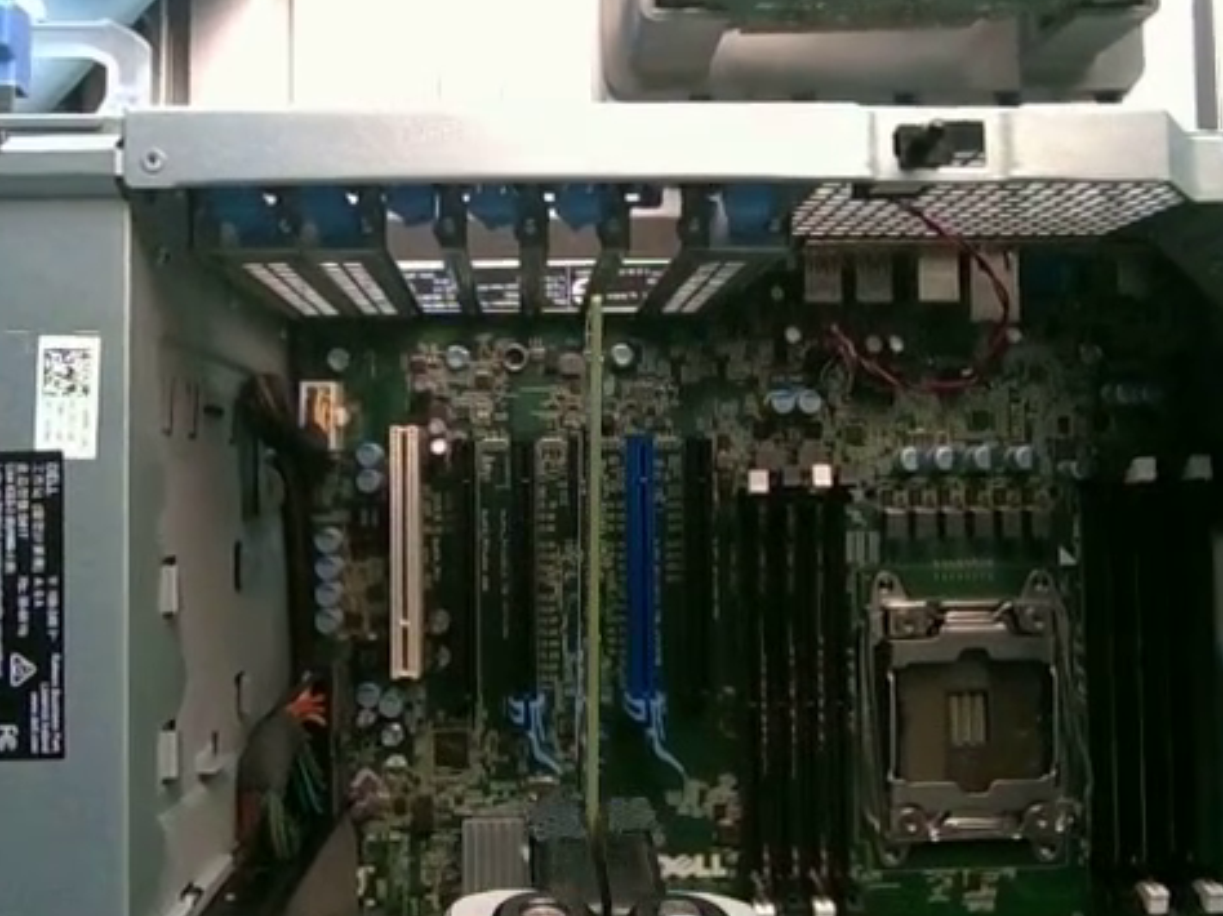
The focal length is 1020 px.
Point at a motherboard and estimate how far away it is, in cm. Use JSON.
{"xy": [821, 568], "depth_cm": 35.9}
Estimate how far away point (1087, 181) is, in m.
0.22
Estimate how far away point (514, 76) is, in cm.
38.4
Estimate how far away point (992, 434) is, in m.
0.36
